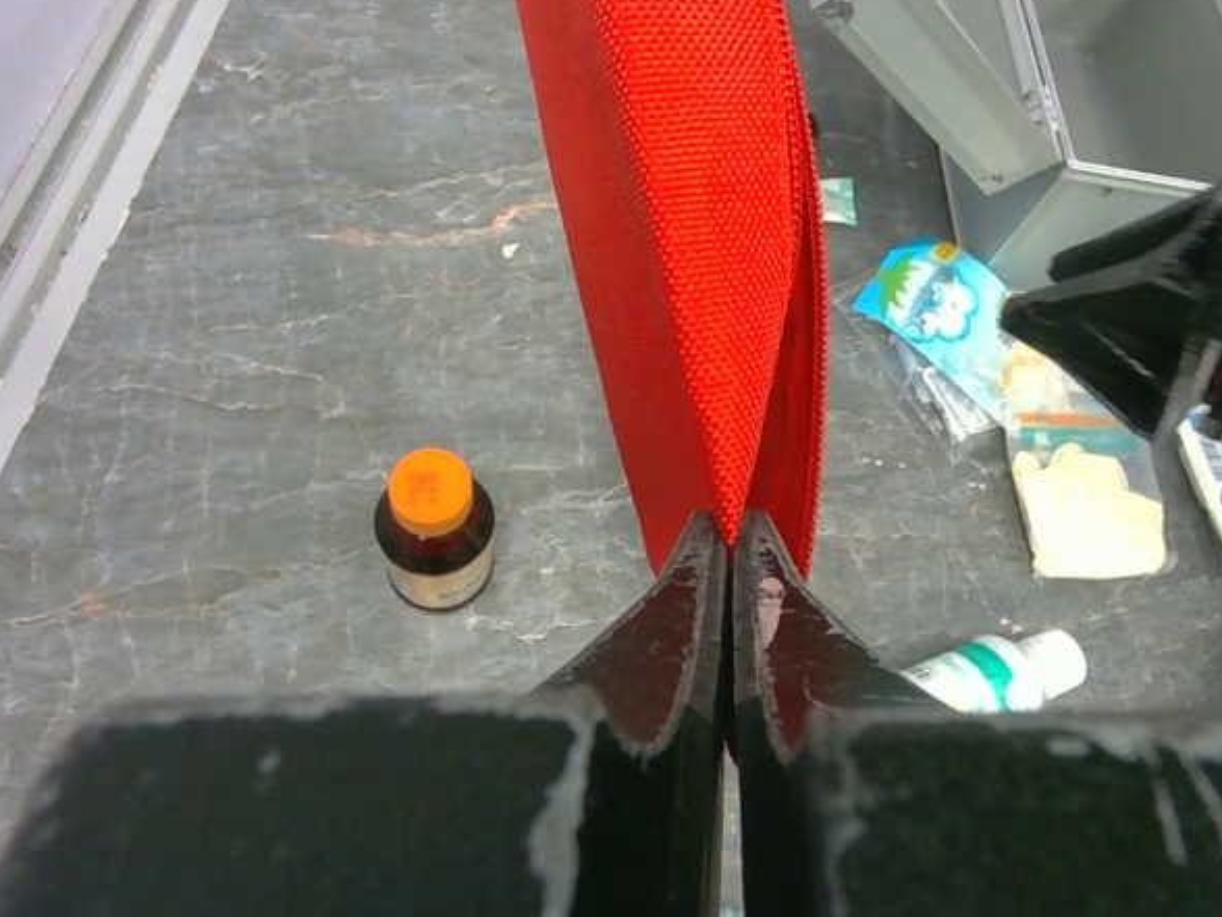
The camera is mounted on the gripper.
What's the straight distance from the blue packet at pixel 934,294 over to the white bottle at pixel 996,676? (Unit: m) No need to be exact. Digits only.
0.22

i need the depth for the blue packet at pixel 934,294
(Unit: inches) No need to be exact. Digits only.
20

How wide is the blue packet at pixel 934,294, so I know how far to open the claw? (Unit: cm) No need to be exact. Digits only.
9

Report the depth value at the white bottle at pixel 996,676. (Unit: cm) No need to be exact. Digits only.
40

